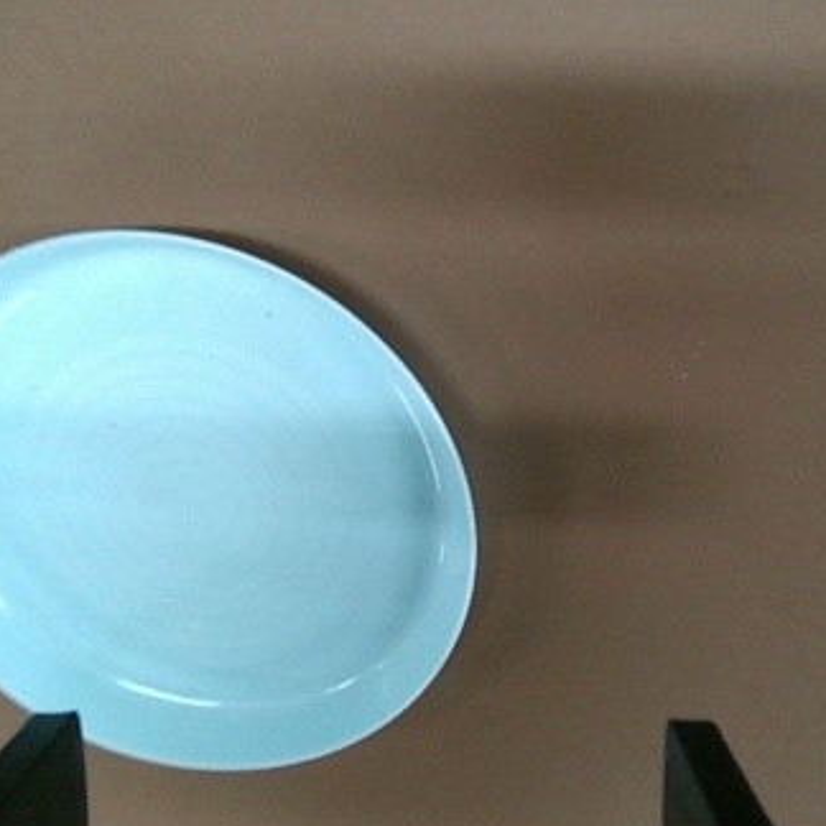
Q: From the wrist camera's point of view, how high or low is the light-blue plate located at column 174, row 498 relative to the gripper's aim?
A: Go 0.7 cm up.
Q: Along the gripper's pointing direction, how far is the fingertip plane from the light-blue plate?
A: 14.9 cm along the approach axis.
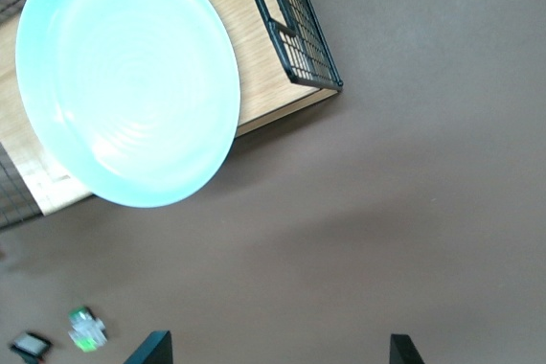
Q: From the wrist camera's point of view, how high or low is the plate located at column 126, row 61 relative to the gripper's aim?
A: Go 15.9 cm up.
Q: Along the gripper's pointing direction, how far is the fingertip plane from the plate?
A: 14.6 cm along the approach axis.
